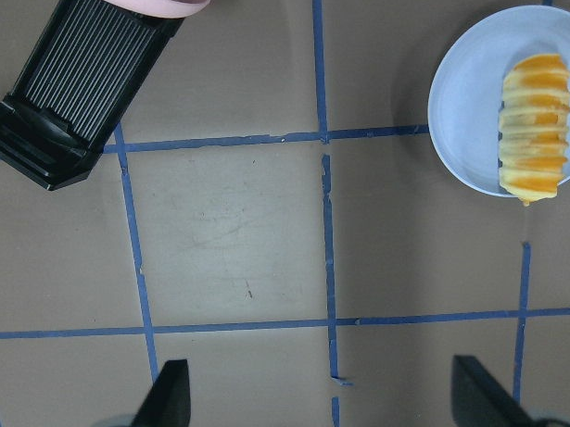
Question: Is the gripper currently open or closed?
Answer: Open

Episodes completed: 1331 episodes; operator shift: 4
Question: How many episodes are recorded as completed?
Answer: 1331 episodes

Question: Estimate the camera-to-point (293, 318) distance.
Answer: 55.6 cm.

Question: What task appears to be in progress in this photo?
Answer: Possibly tabletop pick-and-place; exact task unclear

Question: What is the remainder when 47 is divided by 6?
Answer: 5

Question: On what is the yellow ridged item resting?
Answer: The yellow ridged item is resting on a white plate.

